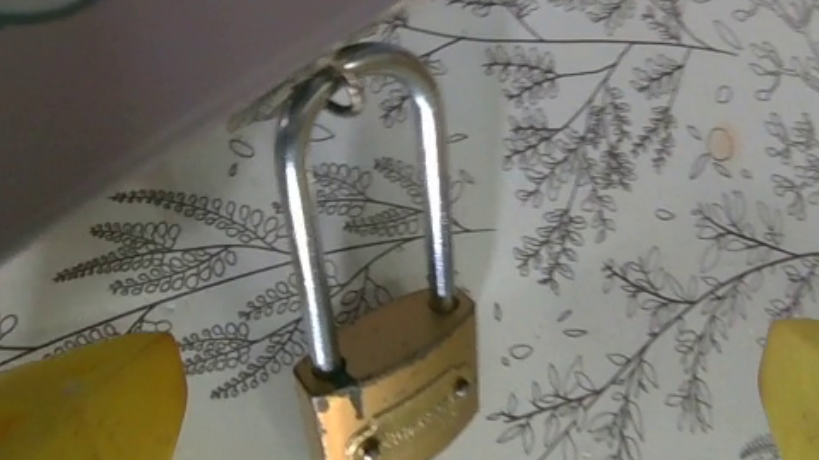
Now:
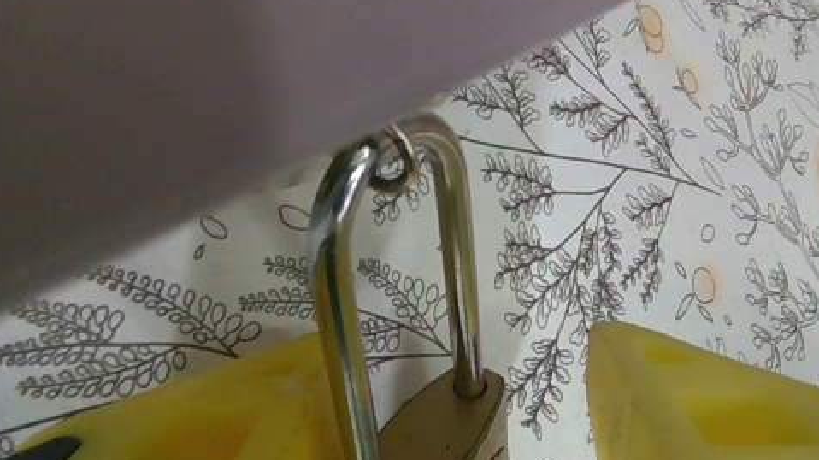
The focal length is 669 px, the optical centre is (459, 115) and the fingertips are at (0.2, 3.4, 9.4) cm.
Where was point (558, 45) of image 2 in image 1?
out of view
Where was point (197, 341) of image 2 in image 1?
[243, 241]
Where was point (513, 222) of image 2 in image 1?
[518, 109]
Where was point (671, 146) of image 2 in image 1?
[681, 14]
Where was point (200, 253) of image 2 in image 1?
[234, 171]
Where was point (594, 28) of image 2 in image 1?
out of view
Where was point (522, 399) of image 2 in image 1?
[537, 262]
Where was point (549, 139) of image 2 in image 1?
[549, 26]
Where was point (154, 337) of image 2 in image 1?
[207, 242]
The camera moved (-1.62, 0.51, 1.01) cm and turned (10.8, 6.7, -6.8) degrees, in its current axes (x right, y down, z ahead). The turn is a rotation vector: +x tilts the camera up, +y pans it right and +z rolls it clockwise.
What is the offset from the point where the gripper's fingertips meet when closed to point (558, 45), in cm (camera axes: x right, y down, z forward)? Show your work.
Same point in image 1: out of view, so can't triangulate
Estimated depth ≈ 15.4 cm
Right of the camera = (x - centre x) * depth / focal length = (558 - 459) * 15.4 / 669 = 2.3 cm
Down from the camera = (y - centre y) * depth / focal length = (45 - 115) * 15.4 / 669 = -1.6 cm
Offset = (right, down, depth) - fingertips = (2.3, -1.6, 15.4) - (0.2, 3.4, 9.4) = (2.1, -5.0, 6.0) cm
Between the fingers? no
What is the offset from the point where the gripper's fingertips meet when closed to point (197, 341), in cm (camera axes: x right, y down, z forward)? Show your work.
Same point in image 1: (243, 241)
Lens distortion: small
Without the rotation = (243, 241) rotated by (-10.8, -6.7, 6.8) degrees = (115, 353)
Parallax in x = 115 - 197 = -82 px
Pixels from centre = 115 - 459 = -344 px
Depth = (focal length * move right - pixels from centre * move ahead) / parallax = (669 * (-1.62) - (-344) * 1.01) / (-82) = (-1083.78 - (-347.44)) / (-82) = -736.34 / (-82) = 9.0 cm
Right of the camera = (x - centre x) * depth / focal length = (197 - 459) * 9.0 / 669 = -3.5 cm
Down from the camera = (y - centre y) * depth / focal length = (341 - 115) * 9.0 / 669 = 3.0 cm
Offset = (right, down, depth) - fingertips = (-3.5, 3.0, 9.0) - (0.2, 3.4, 9.4) = (-3.7, -0.4, -0.4) cm
Between the fingers? maybe
